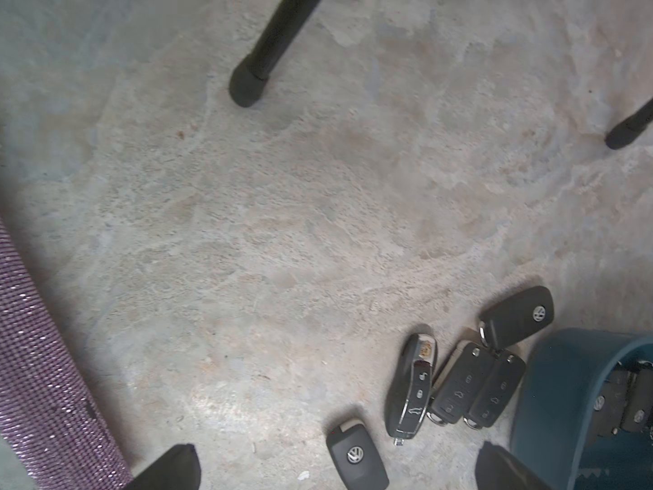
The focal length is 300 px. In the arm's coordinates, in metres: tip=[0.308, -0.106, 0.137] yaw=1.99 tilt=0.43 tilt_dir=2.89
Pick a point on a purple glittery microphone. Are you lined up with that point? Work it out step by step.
Purple glittery microphone: at (1, 328)
Where the gripper would land: (290, 336)
Gap right in the image ≈ -0.141 m
Gap up in the image ≈ 0.025 m
Image right, in the arm's axes = (cos(yaw), sin(yaw)) = (cos(1.99), sin(1.99)) = (-0.407, 0.913)
Image up, in the arm's axes = (-sin(yaw), cos(yaw)) = (-0.913, -0.407)
Move = gap right * image right + gap up * image up = -0.141 * (-0.407, 0.913) + 0.025 * (-0.913, -0.407) = (0.035, -0.139) m
Target = tip + move = (0.308, -0.106) + (0.035, -0.139) = (0.343, -0.245) m
Distance to move = sqrt(0.035^2 + (-0.139)^2) = 0.143 m
Lined up (within 0.02 m)? 0.143 >= 0.02, so no
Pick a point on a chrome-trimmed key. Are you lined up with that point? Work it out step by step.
Chrome-trimmed key: at (412, 388)
Where the gripper would land: (290, 336)
Gap right in the image ≈ 0.085 m
Gap up in the image ≈ -0.039 m
Image right, in the arm's axes = (cos(yaw), sin(yaw)) = (cos(1.99), sin(1.99)) = (-0.407, 0.913)
Image up, in the arm's axes = (-sin(yaw), cos(yaw)) = (-0.913, -0.407)
Move = gap right * image right + gap up * image up = 0.085 * (-0.407, 0.913) + (-0.039) * (-0.913, -0.407) = (0.001, 0.093) m
Target = tip + move = (0.308, -0.106) + (0.001, 0.093) = (0.309, -0.013) m
Distance to move = sqrt(0.001^2 + 0.093^2) = 0.093 m
Lined up (within 0.02 m)? 0.093 >= 0.02, so no
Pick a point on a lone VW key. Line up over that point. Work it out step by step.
Lone VW key: at (357, 462)
Where the gripper would land: (290, 336)
Gap right in the image ≈ 0.046 m
Gap up in the image ≈ -0.089 m
Image right, in the arm's axes = (cos(yaw), sin(yaw)) = (cos(1.99), sin(1.99)) = (-0.407, 0.913)
Image up, in the arm's axes = (-sin(yaw), cos(yaw)) = (-0.913, -0.407)
Move = gap right * image right + gap up * image up = 0.046 * (-0.407, 0.913) + (-0.089) * (-0.913, -0.407) = (0.063, 0.078) m
Target = tip + move = (0.308, -0.106) + (0.063, 0.078) = (0.371, -0.028) m
Distance to move = sqrt(0.063^2 + 0.078^2) = 0.100 m
Lined up before the move (within 0.02 m)? 0.100 >= 0.02, so no
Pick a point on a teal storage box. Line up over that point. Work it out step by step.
Teal storage box: at (574, 375)
Where the gripper would land: (290, 336)
Gap right in the image ≈ 0.203 m
Gap up in the image ≈ -0.030 m
Image right, in the arm's axes = (cos(yaw), sin(yaw)) = (cos(1.99), sin(1.99)) = (-0.407, 0.913)
Image up, in the arm's axes = (-sin(yaw), cos(yaw)) = (-0.913, -0.407)
Move = gap right * image right + gap up * image up = 0.203 * (-0.407, 0.913) + (-0.030) * (-0.913, -0.407) = (-0.055, 0.198) m
Target = tip + move = (0.308, -0.106) + (-0.055, 0.198) = (0.253, 0.092) m
Distance to move = sqrt((-0.055)^2 + 0.198^2) = 0.205 m
Lined up before the move (within 0.02 m)? 0.205 >= 0.02, so no
